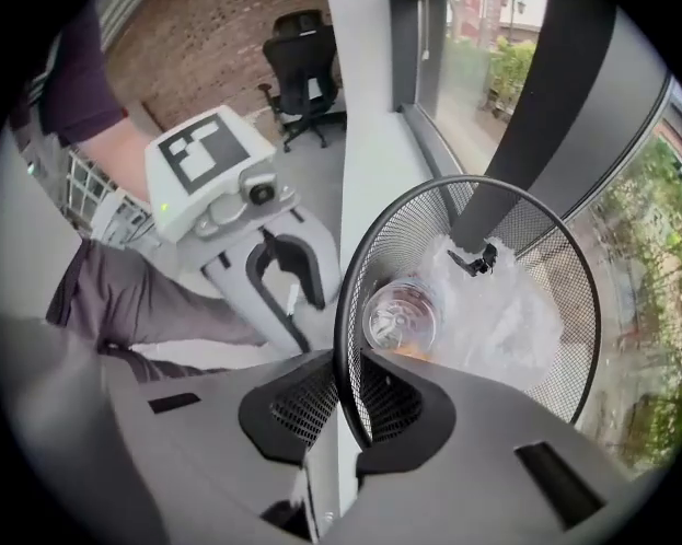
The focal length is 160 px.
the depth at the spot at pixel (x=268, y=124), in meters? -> ~1.164 meters
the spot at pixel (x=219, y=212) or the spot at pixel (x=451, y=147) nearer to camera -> the spot at pixel (x=219, y=212)
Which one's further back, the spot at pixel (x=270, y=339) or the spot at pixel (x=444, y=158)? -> the spot at pixel (x=444, y=158)
